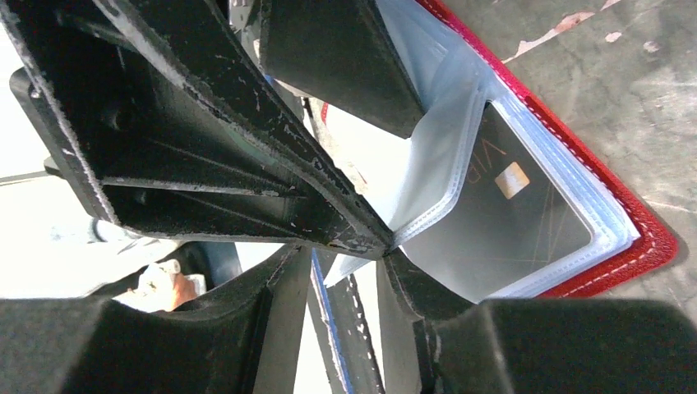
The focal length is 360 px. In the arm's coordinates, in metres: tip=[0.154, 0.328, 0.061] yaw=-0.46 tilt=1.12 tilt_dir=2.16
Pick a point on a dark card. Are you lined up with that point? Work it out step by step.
Dark card: at (511, 229)
Where the gripper would land if lowered vertically: (428, 215)
Error right in the picture ~ 0.048 m
Error up in the picture ~ 0.016 m, ignoring height (the point only appears below the landing spot because of the viewpoint)
Picture right, in the arm's axes = (cos(yaw), sin(yaw)) = (cos(-0.46), sin(-0.46)) = (0.896, -0.444)
Picture up, in the arm's axes = (-sin(yaw), cos(yaw)) = (0.444, 0.896)
Move = error right * picture right + error up * picture up = 0.048 * (0.896, -0.444) + 0.016 * (0.444, 0.896) = (0.050, -0.007) m
Goal = tip + move = (0.154, 0.328) + (0.050, -0.007) = (0.204, 0.321) m
Length of the move = sqrt(0.050**2 + (-0.007)**2) = 0.050 m
Lined up (within 0.02 m)? 0.050 >= 0.02, so no
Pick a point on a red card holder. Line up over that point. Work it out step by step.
Red card holder: at (652, 250)
Where the gripper would land if lowered vertically: (428, 215)
Error right in the picture ~ 0.085 m
Error up in the picture ~ 0.025 m, ignoring height (the point only appears below the landing spot because of the viewpoint)
Picture right, in the arm's axes = (cos(yaw), sin(yaw)) = (cos(-0.46), sin(-0.46)) = (0.896, -0.444)
Picture up, in the arm's axes = (-sin(yaw), cos(yaw)) = (0.444, 0.896)
Move = error right * picture right + error up * picture up = 0.085 * (0.896, -0.444) + 0.025 * (0.444, 0.896) = (0.087, -0.015) m
Goal = tip + move = (0.154, 0.328) + (0.087, -0.015) = (0.241, 0.313) m
Length of the move = sqrt(0.087**2 + (-0.015)**2) = 0.088 m
Lined up before the move (within 0.02 m)? 0.088 >= 0.02, so no
